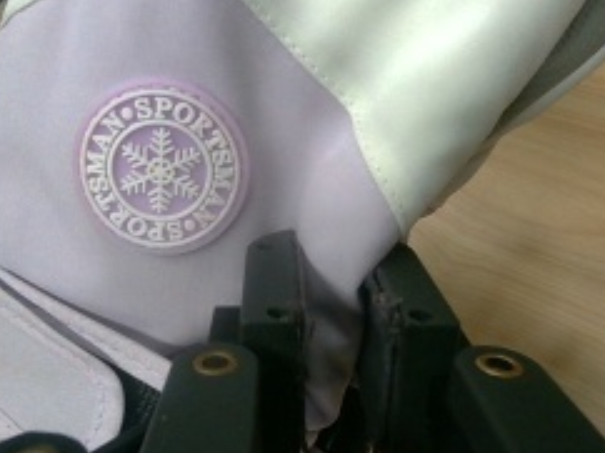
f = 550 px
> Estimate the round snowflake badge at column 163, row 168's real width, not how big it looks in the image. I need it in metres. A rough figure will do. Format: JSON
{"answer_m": 0.03}
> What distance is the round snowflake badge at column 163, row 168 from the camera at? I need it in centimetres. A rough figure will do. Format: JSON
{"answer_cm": 9}
